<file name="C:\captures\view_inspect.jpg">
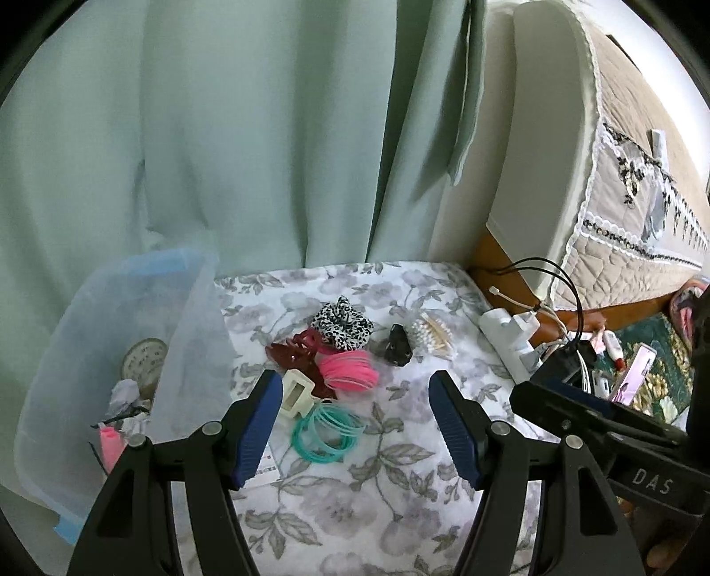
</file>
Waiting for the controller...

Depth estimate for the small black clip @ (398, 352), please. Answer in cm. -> Roughly 33.9 centimeters from the viewpoint.
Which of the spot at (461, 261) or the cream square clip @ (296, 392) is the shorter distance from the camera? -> The cream square clip @ (296, 392) is closer.
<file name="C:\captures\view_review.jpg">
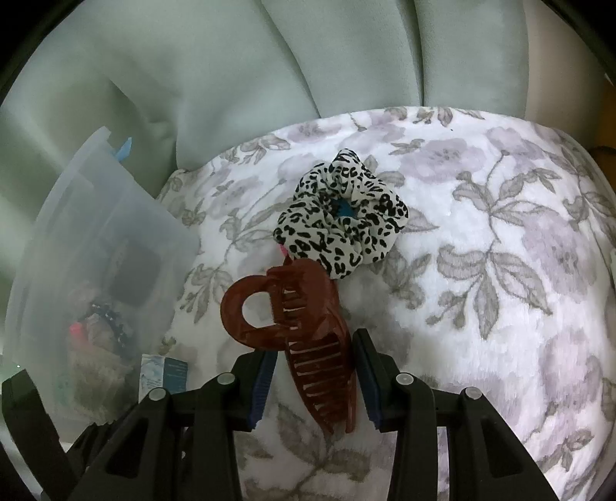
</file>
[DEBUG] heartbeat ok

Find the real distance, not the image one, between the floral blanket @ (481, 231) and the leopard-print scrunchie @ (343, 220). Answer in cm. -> Somewhere around 9.1 centimeters.
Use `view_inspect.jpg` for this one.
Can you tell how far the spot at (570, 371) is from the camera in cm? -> About 24.5 centimeters from the camera.
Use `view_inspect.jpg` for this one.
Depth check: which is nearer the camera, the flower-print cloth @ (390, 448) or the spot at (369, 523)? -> The spot at (369, 523), I think.
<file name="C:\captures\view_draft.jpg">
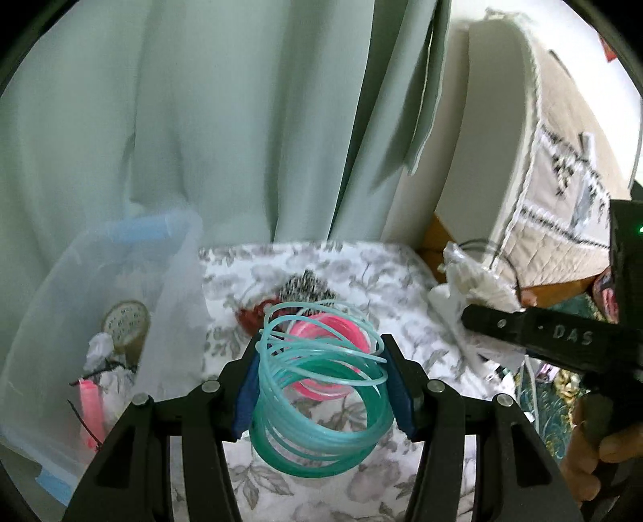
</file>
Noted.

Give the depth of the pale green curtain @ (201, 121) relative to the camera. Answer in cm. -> 26.9 centimeters or so.
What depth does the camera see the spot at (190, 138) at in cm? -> Close to 28.2 centimeters.
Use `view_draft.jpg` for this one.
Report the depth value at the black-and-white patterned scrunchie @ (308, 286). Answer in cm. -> It's 38.4 centimeters away.
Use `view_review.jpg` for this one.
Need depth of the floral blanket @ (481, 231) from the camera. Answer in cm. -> Roughly 12.1 centimeters.
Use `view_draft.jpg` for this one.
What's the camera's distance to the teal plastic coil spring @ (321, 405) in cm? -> Estimated at 27.1 centimeters.
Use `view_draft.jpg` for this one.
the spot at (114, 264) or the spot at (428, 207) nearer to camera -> The spot at (114, 264) is closest.
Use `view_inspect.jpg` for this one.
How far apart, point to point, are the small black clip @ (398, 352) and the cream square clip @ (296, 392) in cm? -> Straight line: 13.6 centimeters.
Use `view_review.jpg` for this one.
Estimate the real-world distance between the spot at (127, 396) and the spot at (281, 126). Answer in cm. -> roughly 34.8 centimeters
